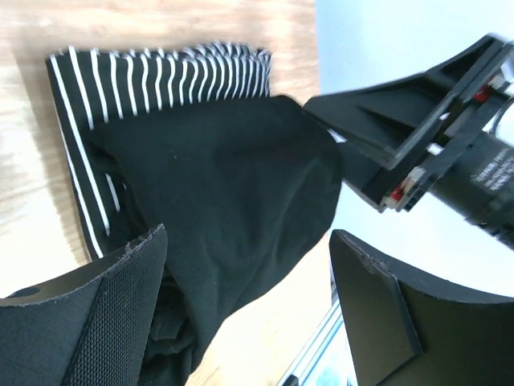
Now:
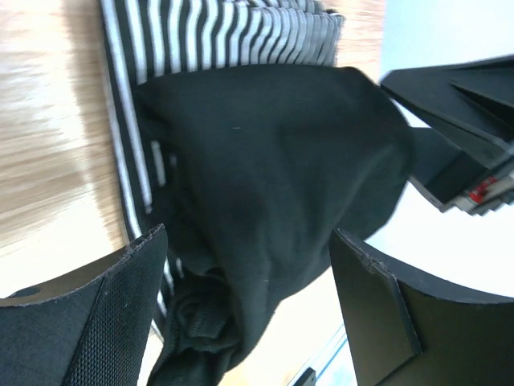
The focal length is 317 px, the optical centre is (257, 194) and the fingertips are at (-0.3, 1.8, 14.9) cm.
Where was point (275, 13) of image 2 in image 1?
[203, 60]
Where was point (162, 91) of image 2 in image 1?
[108, 134]
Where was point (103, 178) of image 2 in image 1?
[66, 210]
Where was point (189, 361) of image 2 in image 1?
[158, 365]
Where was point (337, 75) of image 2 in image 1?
[268, 104]
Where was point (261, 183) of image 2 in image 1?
[201, 201]
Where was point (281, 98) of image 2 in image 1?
[215, 128]
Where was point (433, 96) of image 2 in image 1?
[344, 116]
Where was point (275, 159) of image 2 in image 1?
[212, 179]
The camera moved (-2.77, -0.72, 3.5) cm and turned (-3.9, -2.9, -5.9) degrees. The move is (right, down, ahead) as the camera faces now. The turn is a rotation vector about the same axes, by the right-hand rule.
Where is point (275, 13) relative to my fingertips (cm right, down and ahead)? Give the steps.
Match in image 1: (203, 60)
Lens distortion: small
With the camera's turn undone = (203, 60) rotated by (3.9, 2.9, 5.9) degrees = (233, 31)
Disparity in x = 233 - 275 = -42 px
Pixels from centre = 233 - 257 = -24 px
Depth = (focal length * move right - pixels from centre * move ahead) / disparity = (317 * (-2.77) - (-24) * 3.5) / (-42) = (-878.09 - (-84)) / (-42) = -794.09 / (-42) = 18.9 cm
Right of the camera = (x - centre x) * depth / focal length = (275 - 257) * 18.9 / 317 = 1.1 cm
Down from the camera = (y - centre y) * depth / focal length = (13 - 194) * 18.9 / 317 = -10.8 cm
From the fingertips = (right, down, depth) - fingertips = (1.1, -10.8, 18.9) - (-0.3, 1.8, 14.9) = (1.4, -12.6, 4.0) cm
Would closing now pinch that exact spot? no
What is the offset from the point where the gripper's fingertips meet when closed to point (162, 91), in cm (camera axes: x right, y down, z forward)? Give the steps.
Match in image 1: (108, 134)
Lens distortion: small
With the camera's turn undone = (108, 134) rotated by (3.9, 2.9, 5.9) degrees = (133, 99)
Disparity in x = 133 - 162 = -29 px
Pixels from centre = 133 - 257 = -124 px
Depth = (focal length * move right - pixels from centre * move ahead) / disparity = (317 * (-2.77) - (-124) * 3.5) / (-29) = (-878.09 - (-434)) / (-29) = -444.09 / (-29) = 15.3 cm
Right of the camera = (x - centre x) * depth / focal length = (162 - 257) * 15.3 / 317 = -4.6 cm
Down from the camera = (y - centre y) * depth / focal length = (91 - 194) * 15.3 / 317 = -5.0 cm
From the fingertips = (right, down, depth) - fingertips = (-4.6, -5.0, 15.3) - (-0.3, 1.8, 14.9) = (-4.3, -6.8, 0.4) cm
Would closing now pinch that exact spot? no
